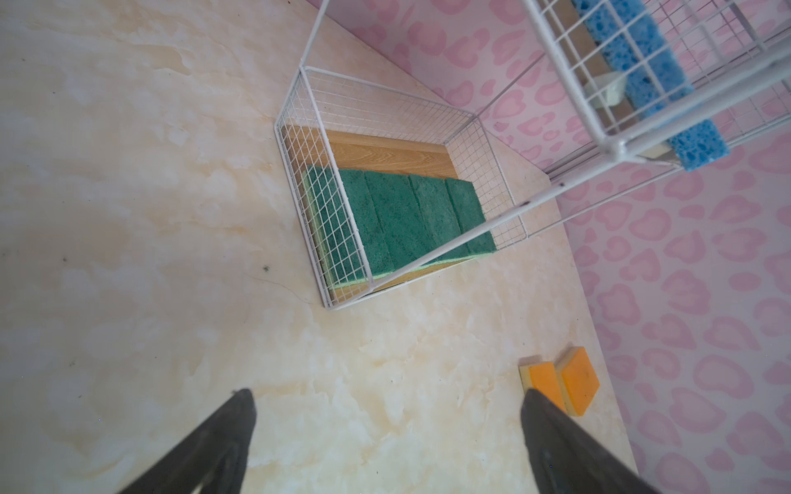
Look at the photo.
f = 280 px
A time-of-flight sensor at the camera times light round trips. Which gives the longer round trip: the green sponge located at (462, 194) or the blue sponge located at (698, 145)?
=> the green sponge
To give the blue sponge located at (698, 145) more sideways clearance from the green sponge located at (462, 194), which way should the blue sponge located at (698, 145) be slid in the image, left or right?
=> right
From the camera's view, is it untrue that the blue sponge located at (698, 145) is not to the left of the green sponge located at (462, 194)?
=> no
